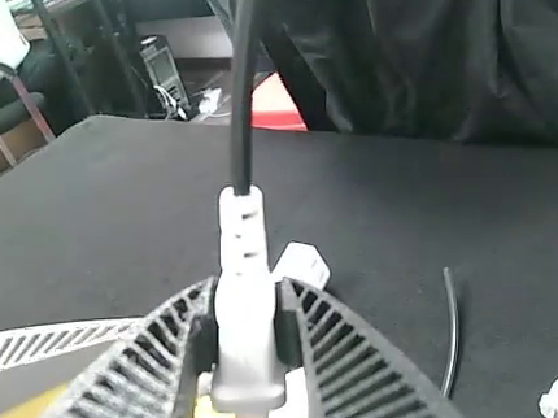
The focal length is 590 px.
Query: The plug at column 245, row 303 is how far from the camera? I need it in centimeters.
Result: 12.0 centimeters
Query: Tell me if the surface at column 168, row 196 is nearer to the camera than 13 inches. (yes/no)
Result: no
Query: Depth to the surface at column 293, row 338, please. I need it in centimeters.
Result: 11.7 centimeters
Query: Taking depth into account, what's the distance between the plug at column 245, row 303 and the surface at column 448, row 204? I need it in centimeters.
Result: 32.4 centimeters
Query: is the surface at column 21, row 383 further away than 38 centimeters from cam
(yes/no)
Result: no
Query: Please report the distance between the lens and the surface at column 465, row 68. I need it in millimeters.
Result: 426 millimeters
